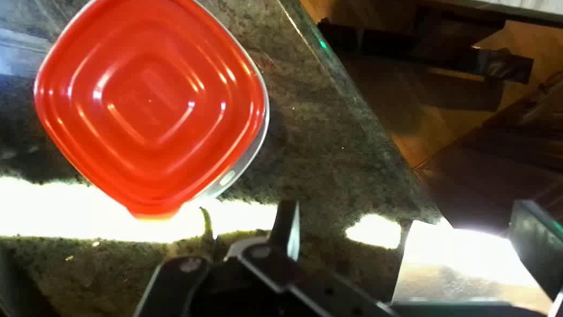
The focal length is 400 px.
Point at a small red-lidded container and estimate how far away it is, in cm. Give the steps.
Pixel: (149, 96)
Edges: (72, 20), (233, 182)
Size in the image = √((233 − 72)² + (182 − 20)²) = 228 px
True size ≈ 16.8 cm
Depth = focal length × true size ÷ size in the image = 400 × 16.8 ÷ 228 = 29.5 cm
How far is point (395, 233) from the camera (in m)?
0.396
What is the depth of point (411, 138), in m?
1.310
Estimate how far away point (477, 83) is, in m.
1.271
